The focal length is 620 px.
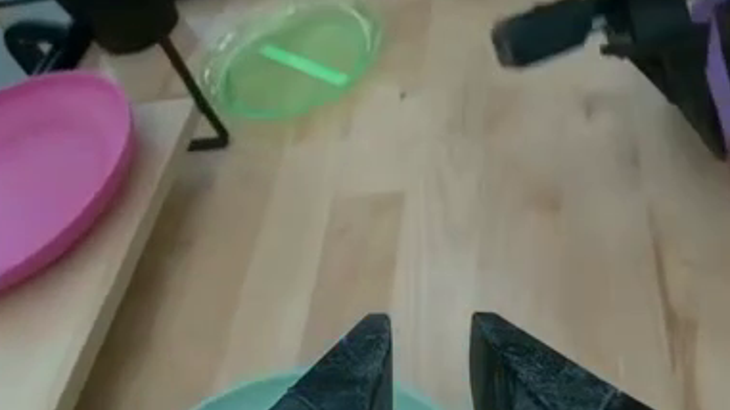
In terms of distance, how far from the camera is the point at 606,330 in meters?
0.30

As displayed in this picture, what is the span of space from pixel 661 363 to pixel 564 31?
0.16m

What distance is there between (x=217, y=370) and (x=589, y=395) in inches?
11.76

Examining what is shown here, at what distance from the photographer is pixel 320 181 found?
0.42 meters

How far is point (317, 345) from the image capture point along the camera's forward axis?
13.20 inches

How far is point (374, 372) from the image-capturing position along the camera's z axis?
0.08 m

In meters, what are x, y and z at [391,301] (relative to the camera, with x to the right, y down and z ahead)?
(0.015, 0.054, 0.342)

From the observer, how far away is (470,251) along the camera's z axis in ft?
1.15

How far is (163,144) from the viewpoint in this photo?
0.41 metres

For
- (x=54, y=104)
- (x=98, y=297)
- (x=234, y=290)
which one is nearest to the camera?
(x=98, y=297)

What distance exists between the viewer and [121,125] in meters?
0.40

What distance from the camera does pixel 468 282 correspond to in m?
0.34

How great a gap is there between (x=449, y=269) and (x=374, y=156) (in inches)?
4.33

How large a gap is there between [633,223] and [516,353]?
27.9 cm

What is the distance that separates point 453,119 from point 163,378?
24.6 centimetres

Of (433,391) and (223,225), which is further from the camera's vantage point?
(223,225)

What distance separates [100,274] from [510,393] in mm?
316

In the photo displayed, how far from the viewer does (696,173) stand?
1.133 feet

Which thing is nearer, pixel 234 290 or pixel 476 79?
pixel 234 290

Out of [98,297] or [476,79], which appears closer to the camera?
[98,297]

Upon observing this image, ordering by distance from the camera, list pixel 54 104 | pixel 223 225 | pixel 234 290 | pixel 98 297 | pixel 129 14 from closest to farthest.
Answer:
pixel 98 297, pixel 234 290, pixel 223 225, pixel 54 104, pixel 129 14

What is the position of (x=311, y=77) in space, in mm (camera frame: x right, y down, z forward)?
(-42, -99, 495)

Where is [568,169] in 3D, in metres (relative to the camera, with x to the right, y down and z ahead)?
(0.122, -0.021, 0.372)
